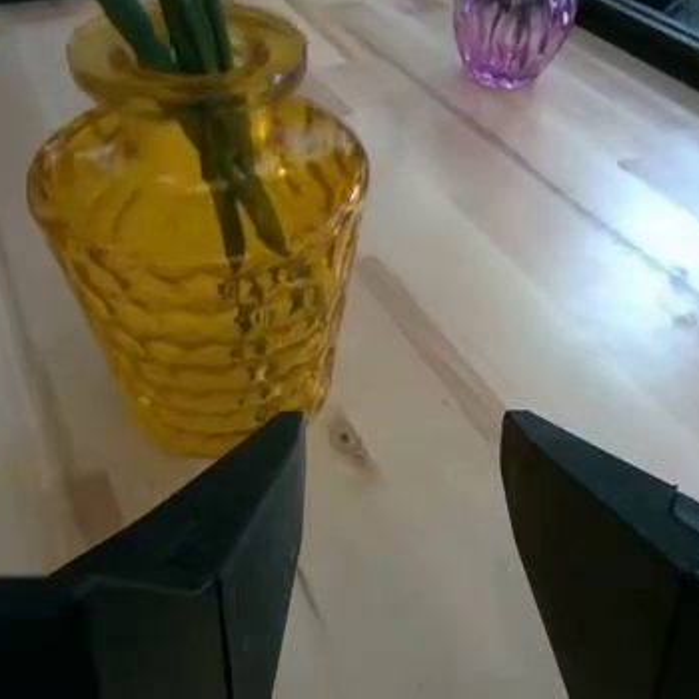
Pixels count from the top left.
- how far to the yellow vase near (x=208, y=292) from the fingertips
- 5.1 cm.
